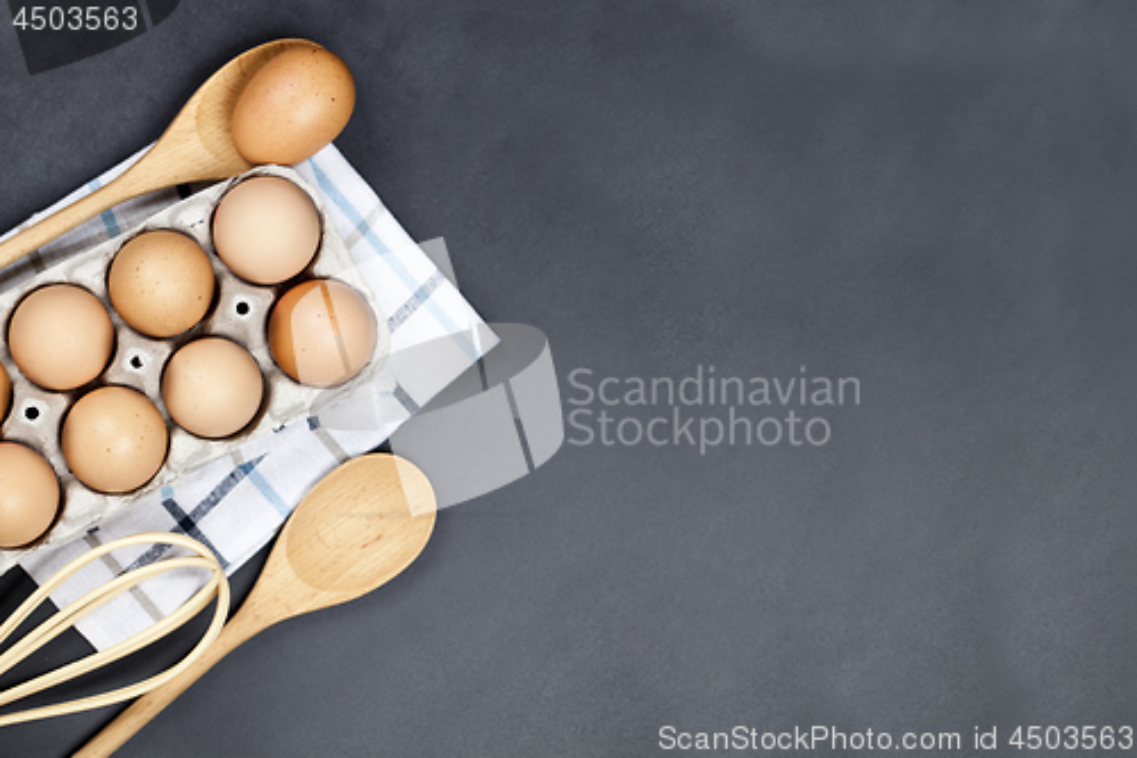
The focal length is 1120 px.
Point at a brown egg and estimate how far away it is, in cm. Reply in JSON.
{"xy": [294, 108], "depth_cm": 46.0}
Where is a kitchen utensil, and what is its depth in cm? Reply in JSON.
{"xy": [312, 567], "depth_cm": 49.9}
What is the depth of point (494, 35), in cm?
52.8
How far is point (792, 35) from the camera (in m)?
0.538
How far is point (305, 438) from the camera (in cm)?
50.5
